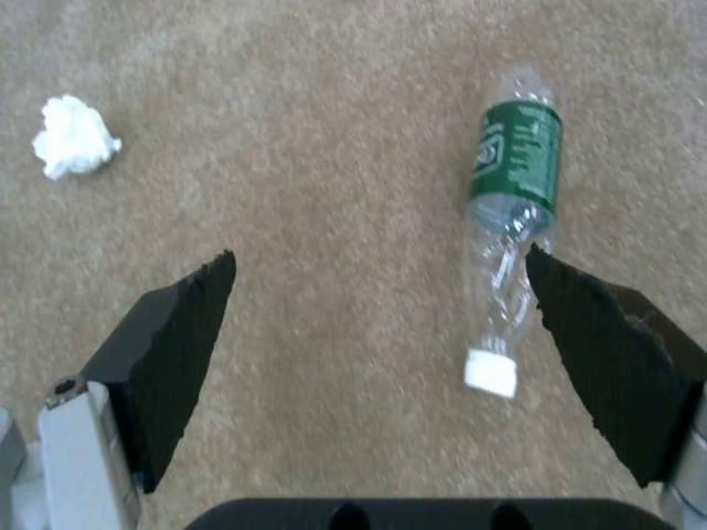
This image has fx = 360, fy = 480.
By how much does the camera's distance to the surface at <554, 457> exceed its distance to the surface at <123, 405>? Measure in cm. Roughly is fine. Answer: 18
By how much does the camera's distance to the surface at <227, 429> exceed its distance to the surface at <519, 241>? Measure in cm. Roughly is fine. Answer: 6
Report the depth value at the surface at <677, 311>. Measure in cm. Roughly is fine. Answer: 26
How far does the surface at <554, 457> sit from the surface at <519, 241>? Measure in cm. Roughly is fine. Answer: 12
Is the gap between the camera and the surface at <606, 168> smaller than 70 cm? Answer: yes
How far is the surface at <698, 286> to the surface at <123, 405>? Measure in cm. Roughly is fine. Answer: 36
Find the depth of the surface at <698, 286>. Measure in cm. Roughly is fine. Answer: 26
